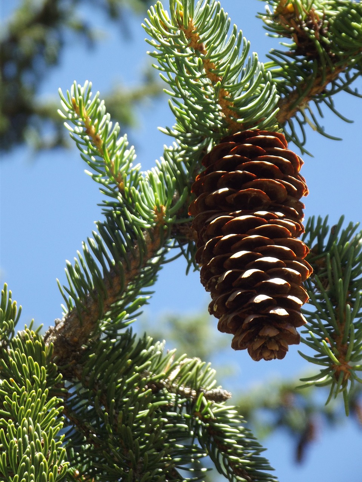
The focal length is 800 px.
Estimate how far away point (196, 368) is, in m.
0.370
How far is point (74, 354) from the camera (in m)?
0.360
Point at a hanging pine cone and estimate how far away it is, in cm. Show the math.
Pixel: (252, 240)
Edges: (244, 132), (262, 357)
Apparent size = √((262 - 244)² + (357 - 132)²) = 226 px
Real size ≈ 9.5 cm
Depth = focal length · real size / apparent size = 800 · 9.5 / 226 = 33.6 cm
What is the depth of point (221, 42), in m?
0.345
